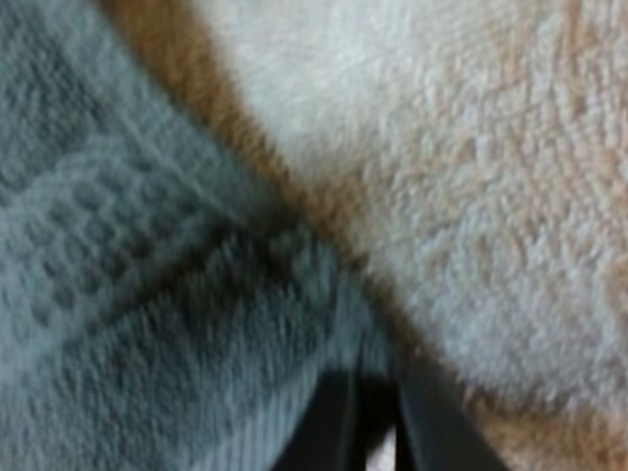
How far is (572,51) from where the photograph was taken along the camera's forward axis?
10.9 centimetres

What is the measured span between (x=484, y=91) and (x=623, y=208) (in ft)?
0.09

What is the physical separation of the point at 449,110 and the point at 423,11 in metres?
0.02

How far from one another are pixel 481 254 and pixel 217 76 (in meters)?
0.05

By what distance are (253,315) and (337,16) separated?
0.179ft

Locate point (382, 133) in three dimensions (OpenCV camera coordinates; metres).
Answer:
(0.011, -0.017, 0.121)

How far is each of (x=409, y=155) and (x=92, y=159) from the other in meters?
0.06

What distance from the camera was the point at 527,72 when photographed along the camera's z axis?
11.2 centimetres

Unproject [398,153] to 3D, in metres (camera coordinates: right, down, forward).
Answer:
(0.014, -0.014, 0.121)

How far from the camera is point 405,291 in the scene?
0.418 ft

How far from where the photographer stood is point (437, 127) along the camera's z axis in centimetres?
11.9

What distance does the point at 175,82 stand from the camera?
13.2 cm

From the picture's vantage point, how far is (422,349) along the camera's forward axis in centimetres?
12.9

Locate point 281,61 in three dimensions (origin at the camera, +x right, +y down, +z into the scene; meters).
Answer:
(-0.005, -0.029, 0.123)

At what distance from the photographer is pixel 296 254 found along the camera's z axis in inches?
5.11

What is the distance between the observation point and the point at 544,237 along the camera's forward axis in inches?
4.67

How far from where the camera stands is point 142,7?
130mm
